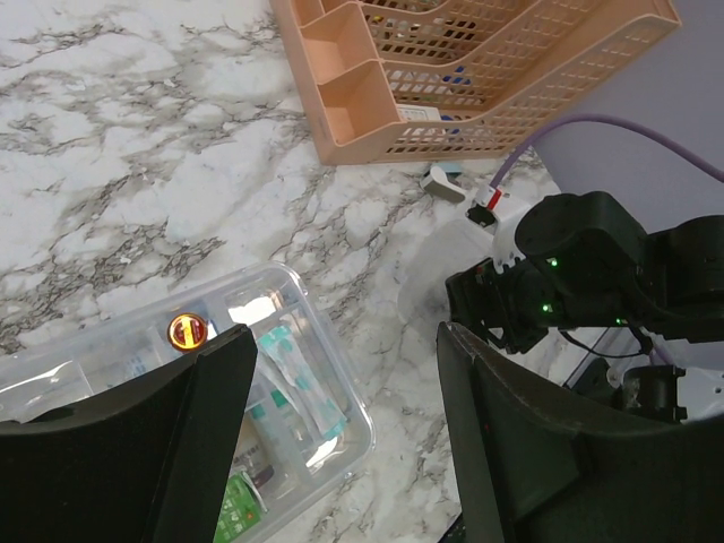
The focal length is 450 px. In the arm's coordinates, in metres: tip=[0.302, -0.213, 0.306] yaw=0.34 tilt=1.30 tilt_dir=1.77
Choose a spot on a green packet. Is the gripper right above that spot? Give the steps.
Green packet: at (240, 514)
Going straight down, the gripper lands at: (204, 412)
Offset right in the image ≈ 0.009 m
Offset up in the image ≈ -0.070 m
Image right, in the arm's axes = (cos(yaw), sin(yaw)) = (cos(0.34), sin(0.34)) = (0.943, 0.333)
Image up, in the arm's axes = (-sin(yaw), cos(yaw)) = (-0.333, 0.943)
Move = offset right × image right + offset up × image up = 0.009 × (0.943, 0.333) + (-0.070) × (-0.333, 0.943) = (0.032, -0.063) m
Goal = tip + move = (0.302, -0.213) + (0.032, -0.063) = (0.334, -0.276) m
Length of the move = √(0.032² + (-0.063)²) = 0.071 m
Lined up (within 0.02 m)? 0.071 ≥ 0.02, so no
